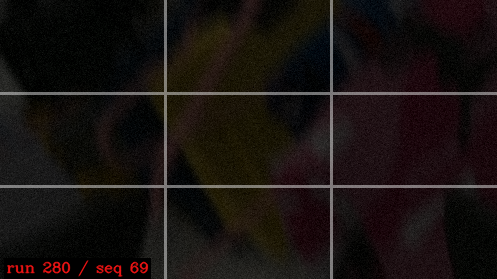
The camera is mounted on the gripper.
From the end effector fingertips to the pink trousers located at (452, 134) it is 0.21 m.
